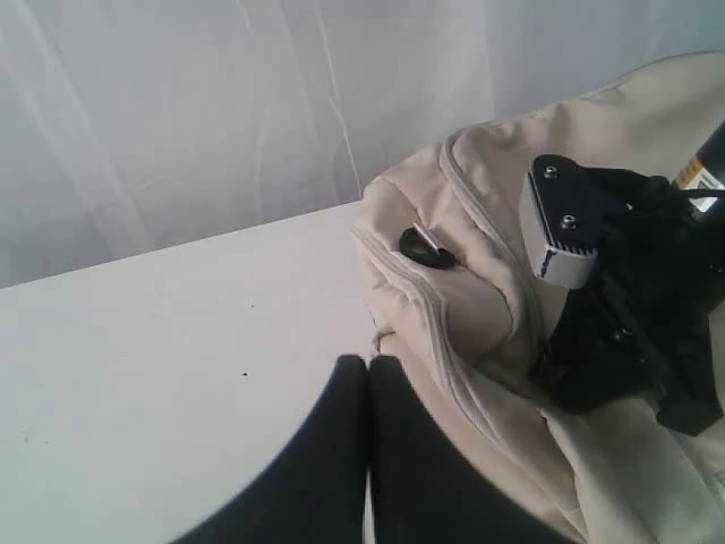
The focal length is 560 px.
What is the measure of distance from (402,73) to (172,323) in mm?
441

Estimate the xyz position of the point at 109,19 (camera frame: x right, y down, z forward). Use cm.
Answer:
(-29.0, -26.3, 65.2)

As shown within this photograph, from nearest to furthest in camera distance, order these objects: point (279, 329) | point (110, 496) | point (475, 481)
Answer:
point (475, 481)
point (110, 496)
point (279, 329)

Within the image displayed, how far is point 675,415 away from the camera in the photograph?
0.271m

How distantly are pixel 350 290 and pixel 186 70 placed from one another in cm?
35.2

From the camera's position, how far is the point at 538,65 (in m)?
0.793

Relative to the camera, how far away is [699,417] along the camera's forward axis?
0.864 feet

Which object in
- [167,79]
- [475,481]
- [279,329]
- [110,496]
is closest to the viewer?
[475,481]

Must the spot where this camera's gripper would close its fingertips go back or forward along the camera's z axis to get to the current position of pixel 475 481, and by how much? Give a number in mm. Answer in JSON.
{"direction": "back", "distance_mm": 47}

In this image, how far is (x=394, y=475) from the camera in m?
0.074

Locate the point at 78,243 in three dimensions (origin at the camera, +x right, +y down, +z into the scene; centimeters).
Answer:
(-40.2, -0.5, 80.3)

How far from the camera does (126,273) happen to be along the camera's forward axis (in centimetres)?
71.1

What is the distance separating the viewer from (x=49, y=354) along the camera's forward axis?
598mm

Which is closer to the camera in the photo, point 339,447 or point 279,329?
point 339,447

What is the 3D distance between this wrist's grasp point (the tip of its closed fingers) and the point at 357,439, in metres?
0.036

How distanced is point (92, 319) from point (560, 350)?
1.731 feet

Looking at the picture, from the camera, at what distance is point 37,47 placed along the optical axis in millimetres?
655

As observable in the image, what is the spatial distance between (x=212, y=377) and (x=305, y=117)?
39.1cm

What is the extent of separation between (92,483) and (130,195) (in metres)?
0.432

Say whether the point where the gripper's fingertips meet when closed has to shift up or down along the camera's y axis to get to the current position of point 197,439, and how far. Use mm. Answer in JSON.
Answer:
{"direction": "down", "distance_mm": 127}

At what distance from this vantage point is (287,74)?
728mm

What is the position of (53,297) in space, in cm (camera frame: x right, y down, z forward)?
(-37.5, 6.2, 68.9)

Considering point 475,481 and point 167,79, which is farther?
point 167,79

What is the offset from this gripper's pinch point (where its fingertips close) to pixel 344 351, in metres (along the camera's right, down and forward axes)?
(-0.016, 0.067, 0.403)

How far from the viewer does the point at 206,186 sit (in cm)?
79.0

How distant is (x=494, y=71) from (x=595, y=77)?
6.25 inches

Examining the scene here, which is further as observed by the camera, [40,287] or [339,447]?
[40,287]
